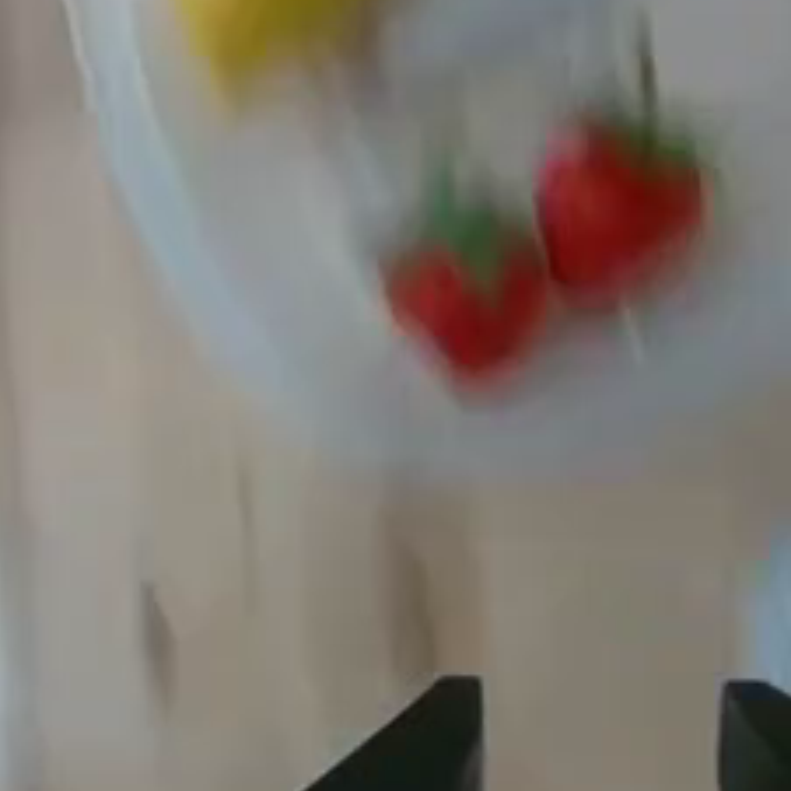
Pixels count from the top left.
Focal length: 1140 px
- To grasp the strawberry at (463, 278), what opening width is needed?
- My estimate is 1.5 in.
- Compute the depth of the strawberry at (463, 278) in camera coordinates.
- I'd say 9.6 in.
